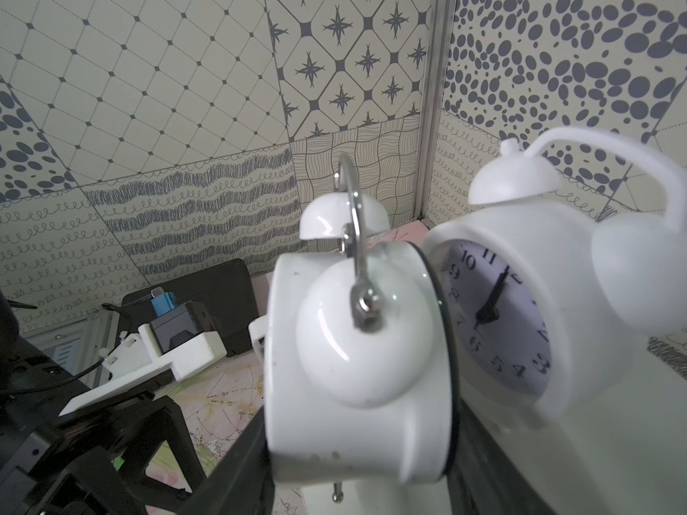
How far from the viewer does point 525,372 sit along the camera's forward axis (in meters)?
0.12

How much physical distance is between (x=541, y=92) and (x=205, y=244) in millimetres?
669

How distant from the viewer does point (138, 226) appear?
0.56 meters

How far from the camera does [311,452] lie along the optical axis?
7.6 centimetres

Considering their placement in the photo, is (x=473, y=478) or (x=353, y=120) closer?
(x=473, y=478)

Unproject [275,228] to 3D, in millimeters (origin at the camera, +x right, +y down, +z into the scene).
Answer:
(-157, -64, 681)

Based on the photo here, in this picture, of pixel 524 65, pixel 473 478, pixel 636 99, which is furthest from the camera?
pixel 524 65

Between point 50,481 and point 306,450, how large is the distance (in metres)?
0.19

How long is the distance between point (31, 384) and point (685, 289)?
334mm

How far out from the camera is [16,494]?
0.16 m

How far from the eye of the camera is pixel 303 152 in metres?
0.60

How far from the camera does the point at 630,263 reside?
0.08 m

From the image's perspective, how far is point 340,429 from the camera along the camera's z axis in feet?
0.25

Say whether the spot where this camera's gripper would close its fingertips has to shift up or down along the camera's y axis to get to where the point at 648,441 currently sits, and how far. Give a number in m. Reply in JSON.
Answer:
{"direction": "down", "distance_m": 0.030}

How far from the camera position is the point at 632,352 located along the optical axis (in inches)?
3.60

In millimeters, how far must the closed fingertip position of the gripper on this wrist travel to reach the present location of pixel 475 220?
79

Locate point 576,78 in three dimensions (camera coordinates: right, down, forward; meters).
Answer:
(0.315, -0.226, 0.371)

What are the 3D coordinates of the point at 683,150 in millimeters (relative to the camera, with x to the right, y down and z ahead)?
(373, -109, 296)

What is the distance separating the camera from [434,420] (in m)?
0.08

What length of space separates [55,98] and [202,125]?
0.18 m

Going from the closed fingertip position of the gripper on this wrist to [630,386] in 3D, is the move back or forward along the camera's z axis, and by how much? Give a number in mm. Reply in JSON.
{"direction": "forward", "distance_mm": 48}

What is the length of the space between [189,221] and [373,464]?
0.62 metres

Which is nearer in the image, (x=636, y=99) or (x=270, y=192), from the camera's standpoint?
(x=636, y=99)

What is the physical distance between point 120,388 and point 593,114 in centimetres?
57.0

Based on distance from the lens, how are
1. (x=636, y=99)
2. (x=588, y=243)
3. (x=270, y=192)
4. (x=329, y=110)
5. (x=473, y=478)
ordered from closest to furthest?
1. (x=473, y=478)
2. (x=588, y=243)
3. (x=636, y=99)
4. (x=329, y=110)
5. (x=270, y=192)

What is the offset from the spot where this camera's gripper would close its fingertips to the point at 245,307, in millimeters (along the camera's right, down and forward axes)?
(-184, 37, 445)

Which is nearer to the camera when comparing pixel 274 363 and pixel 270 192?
pixel 274 363
